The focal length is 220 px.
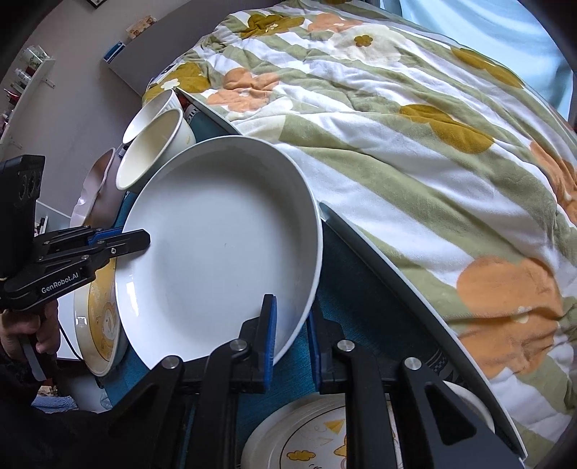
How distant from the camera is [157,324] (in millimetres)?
142

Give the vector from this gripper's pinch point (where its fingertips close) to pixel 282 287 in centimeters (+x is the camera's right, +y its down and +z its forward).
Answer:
(-0.4, -1.2, 0.3)

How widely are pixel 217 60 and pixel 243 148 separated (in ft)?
2.456

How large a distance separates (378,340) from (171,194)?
0.187 metres

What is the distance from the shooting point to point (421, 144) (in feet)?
0.906

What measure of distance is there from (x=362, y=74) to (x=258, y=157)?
47.7 centimetres

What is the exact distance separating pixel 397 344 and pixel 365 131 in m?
0.336

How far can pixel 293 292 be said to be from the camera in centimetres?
12.8

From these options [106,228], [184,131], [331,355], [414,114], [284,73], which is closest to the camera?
[331,355]

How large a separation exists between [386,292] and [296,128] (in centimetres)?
35.8

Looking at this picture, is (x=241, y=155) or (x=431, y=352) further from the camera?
(x=241, y=155)

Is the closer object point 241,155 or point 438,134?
point 241,155

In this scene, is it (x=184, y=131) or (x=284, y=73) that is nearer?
(x=184, y=131)

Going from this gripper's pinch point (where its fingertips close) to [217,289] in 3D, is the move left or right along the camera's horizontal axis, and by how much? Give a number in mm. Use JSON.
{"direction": "left", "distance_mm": 51}

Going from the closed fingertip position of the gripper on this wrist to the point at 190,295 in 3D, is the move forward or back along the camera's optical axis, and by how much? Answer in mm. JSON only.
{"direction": "forward", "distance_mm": 23}

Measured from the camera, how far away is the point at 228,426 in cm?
4.3

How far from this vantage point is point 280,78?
0.501m

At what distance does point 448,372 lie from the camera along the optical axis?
0.279 feet

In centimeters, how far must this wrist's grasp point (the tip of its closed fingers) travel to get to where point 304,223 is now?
5.1

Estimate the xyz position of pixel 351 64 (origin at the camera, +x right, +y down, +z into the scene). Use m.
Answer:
(0.165, -0.479, 0.423)

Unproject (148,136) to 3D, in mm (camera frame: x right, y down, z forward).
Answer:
(-175, -137, 211)

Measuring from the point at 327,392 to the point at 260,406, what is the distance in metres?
0.086

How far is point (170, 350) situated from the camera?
0.422 feet

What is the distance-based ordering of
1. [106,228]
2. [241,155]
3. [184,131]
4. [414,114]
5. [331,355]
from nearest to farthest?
1. [331,355]
2. [241,155]
3. [184,131]
4. [106,228]
5. [414,114]

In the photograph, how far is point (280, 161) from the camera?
13.6 cm

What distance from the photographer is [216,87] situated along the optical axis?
1.875 ft

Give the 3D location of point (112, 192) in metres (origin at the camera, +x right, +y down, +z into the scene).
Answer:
(-0.248, -0.076, 0.233)
